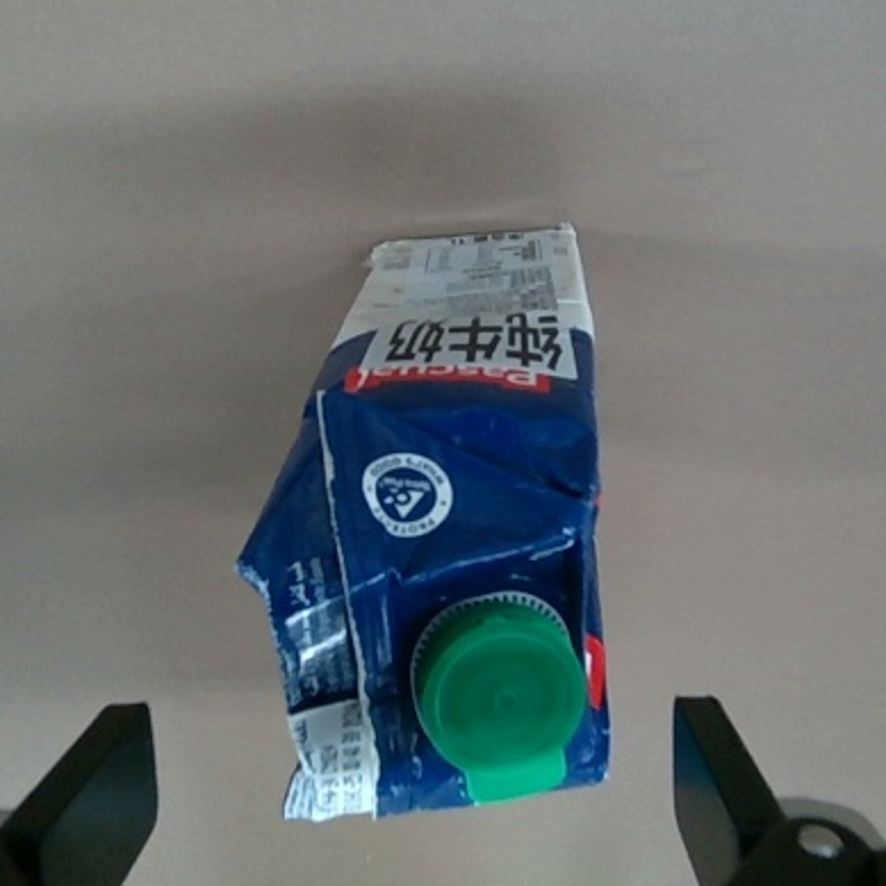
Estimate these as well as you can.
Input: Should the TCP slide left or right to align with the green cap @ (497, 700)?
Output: right
